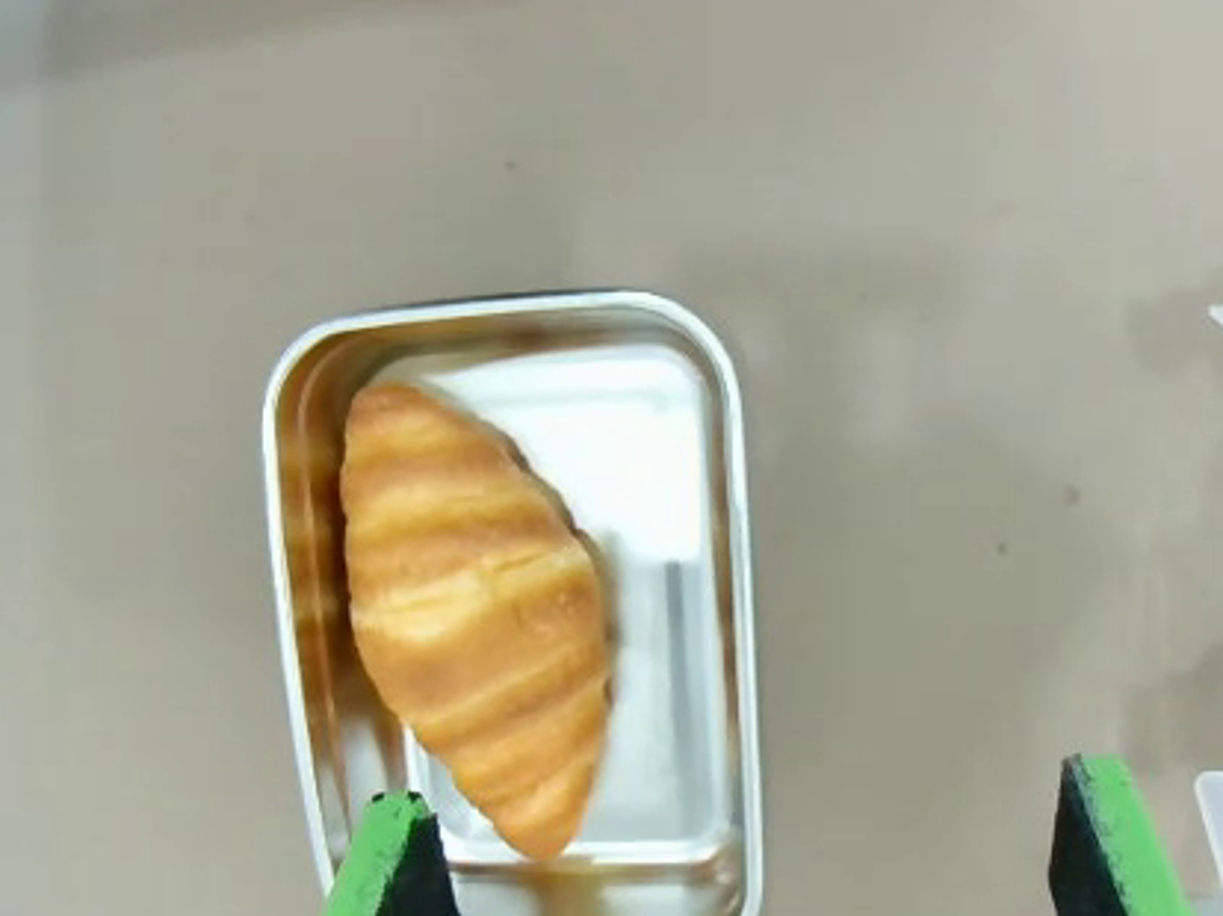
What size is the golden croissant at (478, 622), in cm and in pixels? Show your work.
True span: about 12.7 cm
Edges: (451, 405), (505, 839)
Span in the image = sqrt((505 - 451)^2 + (839 - 405)^2) = 437 px
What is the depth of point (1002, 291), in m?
0.302
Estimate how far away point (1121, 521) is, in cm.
31.0
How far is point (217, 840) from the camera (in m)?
0.348
